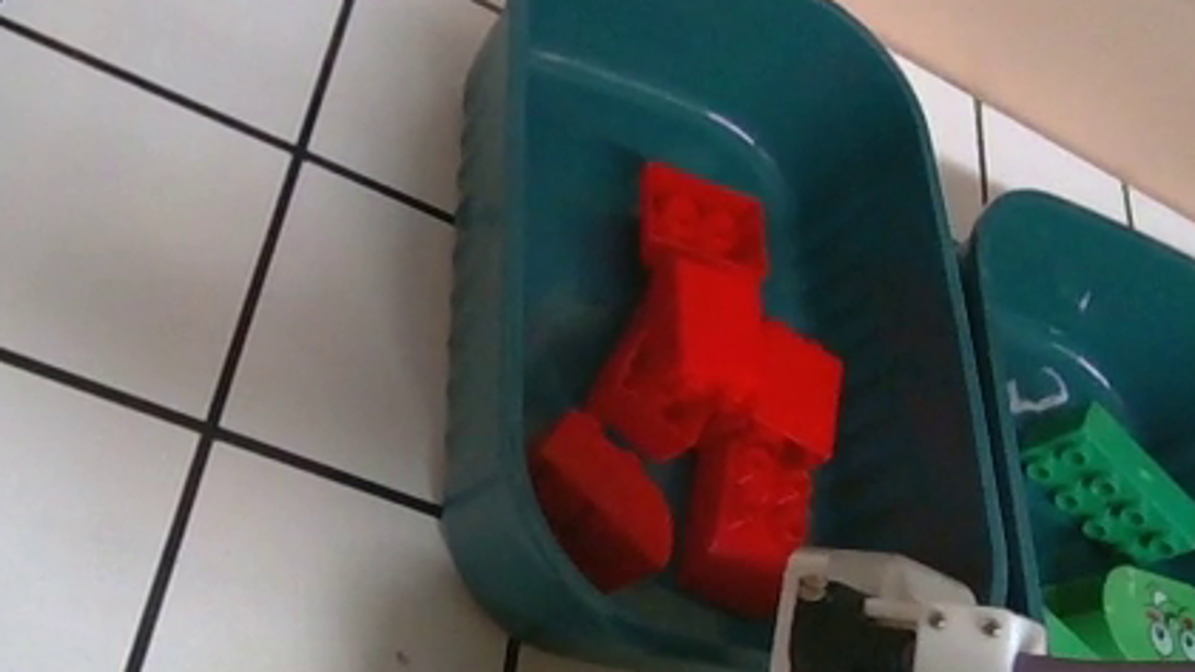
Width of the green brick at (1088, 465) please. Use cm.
Roughly 3.7 cm.

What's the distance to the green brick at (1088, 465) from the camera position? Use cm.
Roughly 42.0 cm.

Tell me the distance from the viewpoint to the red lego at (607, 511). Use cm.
Roughly 31.5 cm.

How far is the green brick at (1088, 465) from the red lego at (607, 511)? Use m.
Roughly 0.222 m.

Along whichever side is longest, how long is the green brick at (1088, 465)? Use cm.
Roughly 6.5 cm.

